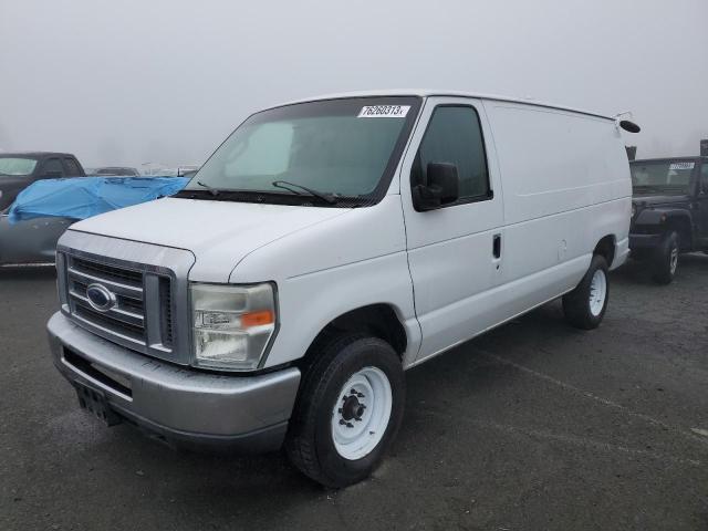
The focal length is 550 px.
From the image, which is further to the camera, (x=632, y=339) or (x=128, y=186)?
(x=128, y=186)

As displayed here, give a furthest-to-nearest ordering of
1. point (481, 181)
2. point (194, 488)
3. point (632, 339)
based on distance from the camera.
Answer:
point (632, 339), point (481, 181), point (194, 488)

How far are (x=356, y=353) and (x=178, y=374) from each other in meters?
0.87

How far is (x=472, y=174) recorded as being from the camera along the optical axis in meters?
3.63

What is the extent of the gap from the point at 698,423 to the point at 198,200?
141 inches

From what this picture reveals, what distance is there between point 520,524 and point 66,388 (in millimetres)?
3296

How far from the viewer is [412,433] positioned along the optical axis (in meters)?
3.53

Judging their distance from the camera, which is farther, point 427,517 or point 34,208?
point 34,208

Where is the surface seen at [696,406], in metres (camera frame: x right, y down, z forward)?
(2.44, 1.01, 3.91)

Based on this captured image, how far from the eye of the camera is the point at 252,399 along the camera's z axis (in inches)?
92.8

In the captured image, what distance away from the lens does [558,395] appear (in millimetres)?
4094

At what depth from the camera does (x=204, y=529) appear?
8.57ft

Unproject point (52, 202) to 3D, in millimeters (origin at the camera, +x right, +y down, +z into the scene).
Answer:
(-4161, -863, 7570)

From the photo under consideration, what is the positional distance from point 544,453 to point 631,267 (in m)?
6.87

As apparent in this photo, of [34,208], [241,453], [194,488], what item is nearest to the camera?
[241,453]

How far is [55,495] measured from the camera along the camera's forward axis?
285 centimetres

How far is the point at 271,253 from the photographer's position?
7.86 ft

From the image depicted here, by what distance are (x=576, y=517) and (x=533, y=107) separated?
9.82 feet

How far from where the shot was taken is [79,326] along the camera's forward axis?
3.07 meters

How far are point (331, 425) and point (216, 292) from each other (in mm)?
925

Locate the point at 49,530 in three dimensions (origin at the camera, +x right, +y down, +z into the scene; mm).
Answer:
(-1431, 1244, 2574)

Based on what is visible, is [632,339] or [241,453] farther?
[632,339]

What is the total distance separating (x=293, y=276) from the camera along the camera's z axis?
2463 mm
